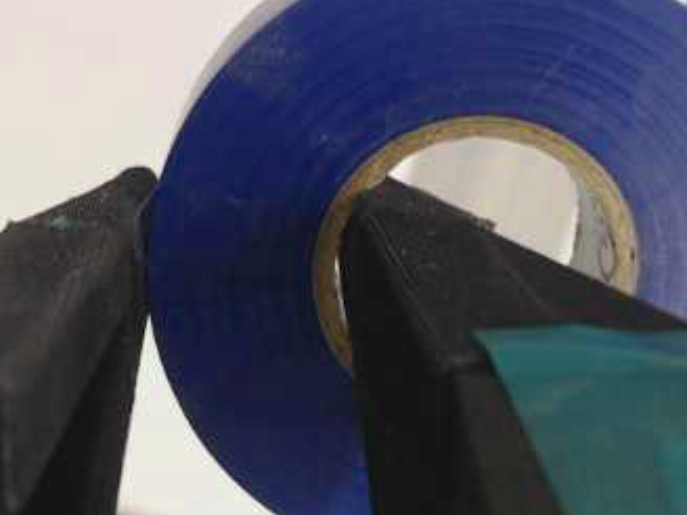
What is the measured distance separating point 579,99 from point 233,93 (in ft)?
0.108

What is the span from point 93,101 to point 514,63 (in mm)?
217

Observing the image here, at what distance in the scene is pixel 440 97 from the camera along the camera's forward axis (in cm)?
12.7

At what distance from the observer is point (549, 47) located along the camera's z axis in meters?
0.126

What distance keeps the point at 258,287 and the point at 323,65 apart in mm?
23

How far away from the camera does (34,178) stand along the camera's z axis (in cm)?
32.9

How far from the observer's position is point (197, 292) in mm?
130

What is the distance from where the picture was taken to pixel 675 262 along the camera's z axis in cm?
13.1

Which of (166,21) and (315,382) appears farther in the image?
(166,21)

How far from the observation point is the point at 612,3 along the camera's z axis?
0.124m

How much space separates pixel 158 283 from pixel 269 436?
0.020 metres

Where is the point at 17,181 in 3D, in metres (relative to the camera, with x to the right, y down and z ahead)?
(-0.081, -0.019, 0.329)

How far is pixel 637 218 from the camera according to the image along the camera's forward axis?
0.132m

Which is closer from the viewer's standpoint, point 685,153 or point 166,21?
point 685,153

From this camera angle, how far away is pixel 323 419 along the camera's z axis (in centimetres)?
13.6

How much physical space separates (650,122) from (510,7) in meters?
0.018

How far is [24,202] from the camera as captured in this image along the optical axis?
330 millimetres

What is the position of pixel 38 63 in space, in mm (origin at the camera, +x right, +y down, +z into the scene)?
(-76, -48, 325)

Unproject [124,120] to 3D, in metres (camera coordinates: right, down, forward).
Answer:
(-0.055, -0.034, 0.329)

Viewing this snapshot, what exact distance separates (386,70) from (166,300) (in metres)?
0.031

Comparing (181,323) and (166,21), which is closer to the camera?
(181,323)
